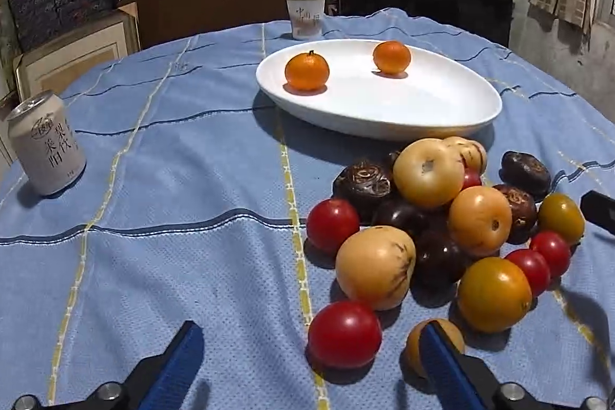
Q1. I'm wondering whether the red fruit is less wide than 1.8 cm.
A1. no

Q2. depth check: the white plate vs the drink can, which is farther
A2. the white plate

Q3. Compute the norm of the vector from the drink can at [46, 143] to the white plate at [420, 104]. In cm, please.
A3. 36.5 cm

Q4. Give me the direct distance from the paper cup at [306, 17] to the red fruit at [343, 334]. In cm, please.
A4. 54.9 cm

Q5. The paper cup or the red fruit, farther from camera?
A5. the paper cup

